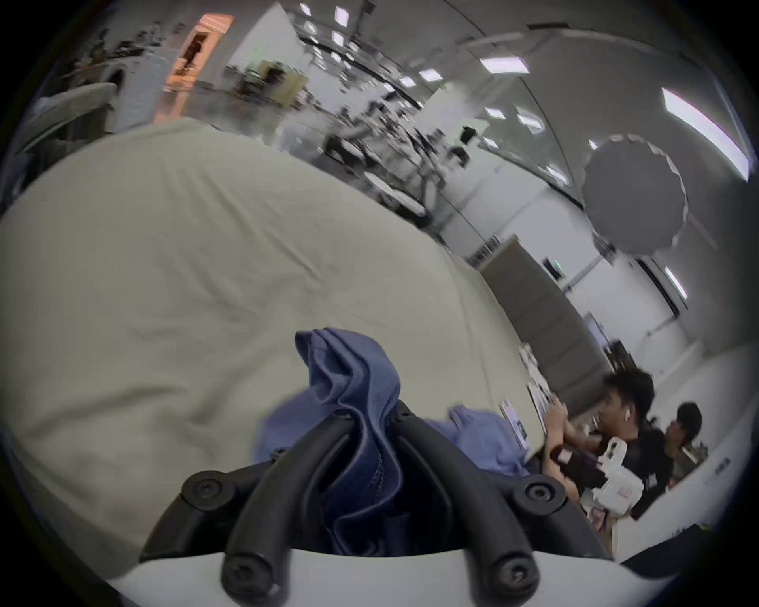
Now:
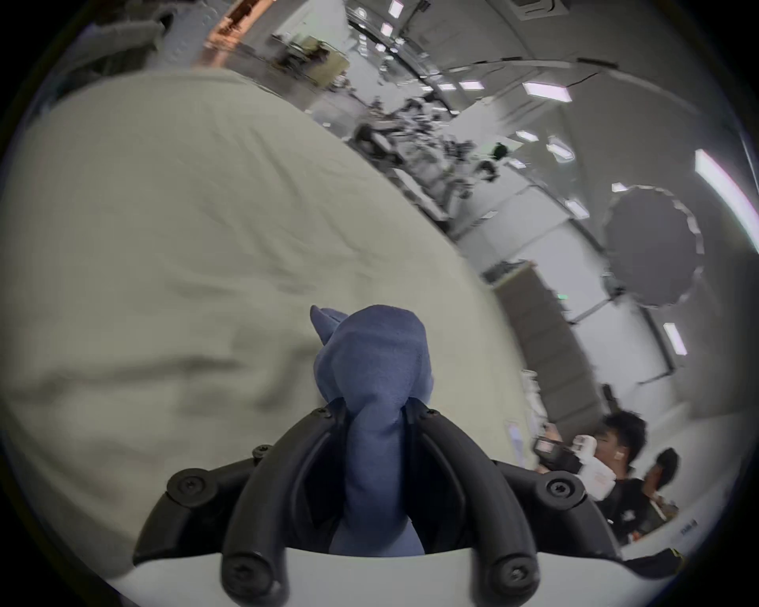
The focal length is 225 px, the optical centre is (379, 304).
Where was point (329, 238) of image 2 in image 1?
[276, 263]
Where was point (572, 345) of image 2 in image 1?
[567, 310]
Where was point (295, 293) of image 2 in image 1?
[243, 322]
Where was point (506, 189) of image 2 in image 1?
[481, 170]
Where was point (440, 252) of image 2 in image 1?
[411, 248]
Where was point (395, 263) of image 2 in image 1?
[352, 271]
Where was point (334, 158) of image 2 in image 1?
[290, 182]
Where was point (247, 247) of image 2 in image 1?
[198, 290]
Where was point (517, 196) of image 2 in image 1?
[494, 175]
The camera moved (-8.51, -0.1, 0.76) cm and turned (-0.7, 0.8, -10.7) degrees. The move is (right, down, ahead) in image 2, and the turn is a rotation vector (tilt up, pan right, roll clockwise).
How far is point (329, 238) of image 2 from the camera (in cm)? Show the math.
Same point in image 1: (276, 263)
Lens distortion: too large to triangulate
Depth by eye: about 35.0 cm
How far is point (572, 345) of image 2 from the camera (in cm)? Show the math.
Same point in image 1: (567, 310)
Lens distortion: too large to triangulate
Depth by eye: about 90.4 cm
